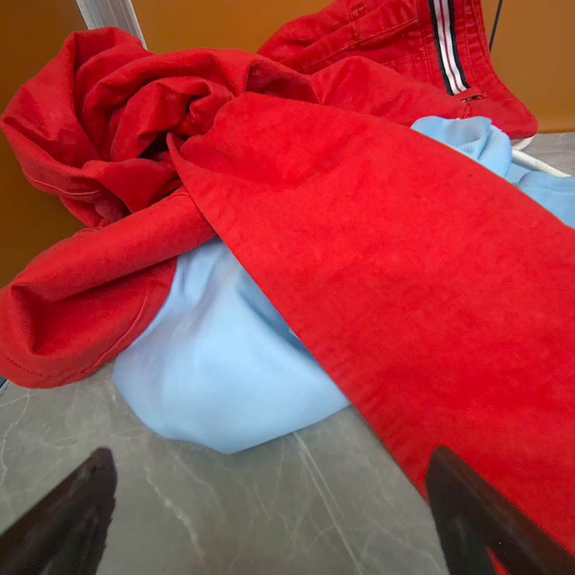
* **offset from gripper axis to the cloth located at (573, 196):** Right: 8.9 inches, then up: 1.3 inches.
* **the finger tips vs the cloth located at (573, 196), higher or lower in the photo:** Lower.
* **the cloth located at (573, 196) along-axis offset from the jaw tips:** 7.0 inches.
